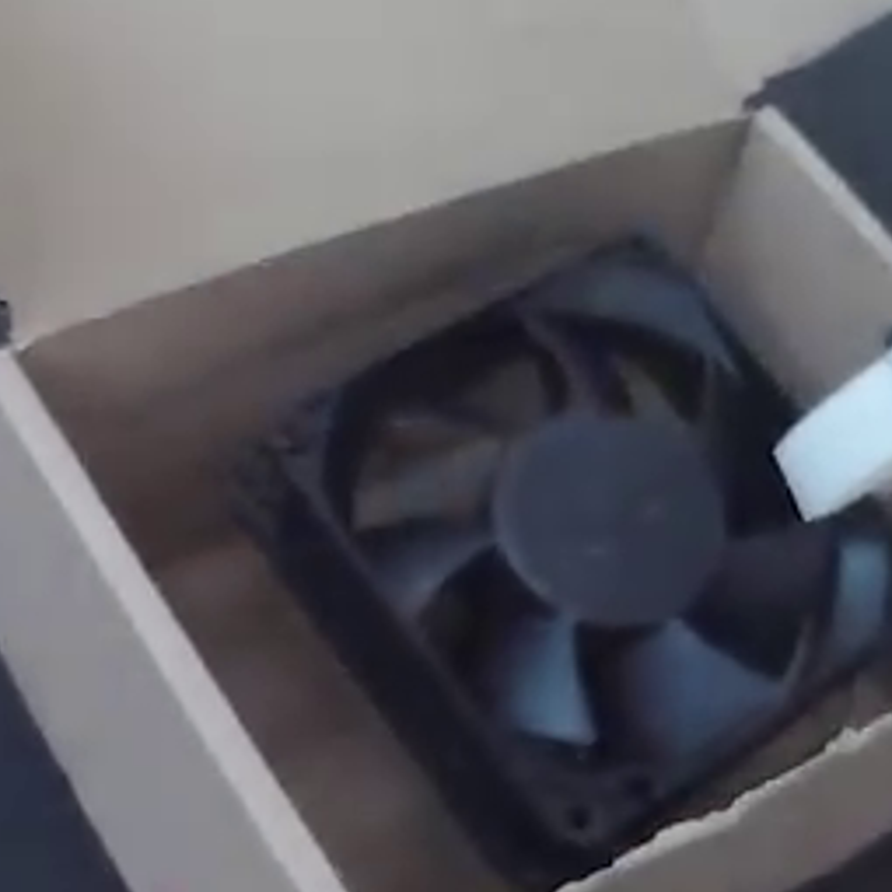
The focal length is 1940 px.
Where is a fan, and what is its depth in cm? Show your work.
Pixel: (606, 547)
Endpoints: (426, 340), (744, 761)
Apparent span = sqrt((744 - 426)**2 + (761 - 340)**2) = 528 px
Real span ~ 9.5 cm
Distance from the camera = focal length * real span / apparent span = 1940 * 9.5 / 528 = 34.9 cm
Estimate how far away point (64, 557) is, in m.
0.313
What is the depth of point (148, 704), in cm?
30.5
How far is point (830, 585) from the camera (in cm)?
32.9
